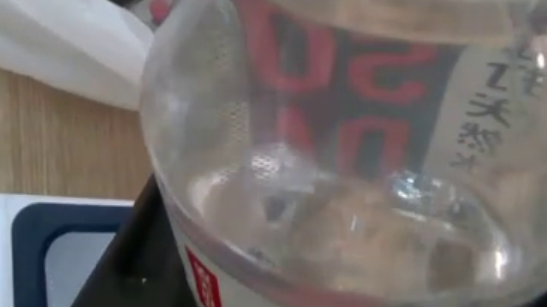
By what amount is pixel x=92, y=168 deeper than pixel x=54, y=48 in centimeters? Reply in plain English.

by 4.9 cm

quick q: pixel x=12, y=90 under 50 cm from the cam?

Yes.

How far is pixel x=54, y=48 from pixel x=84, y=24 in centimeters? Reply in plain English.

It comes to 2.2 cm.

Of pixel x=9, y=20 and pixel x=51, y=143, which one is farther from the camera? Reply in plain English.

I think pixel x=51, y=143.

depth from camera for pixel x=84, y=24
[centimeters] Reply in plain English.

Roughly 21.6 cm from the viewpoint.

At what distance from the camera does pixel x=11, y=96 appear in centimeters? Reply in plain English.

About 24.7 cm from the camera.

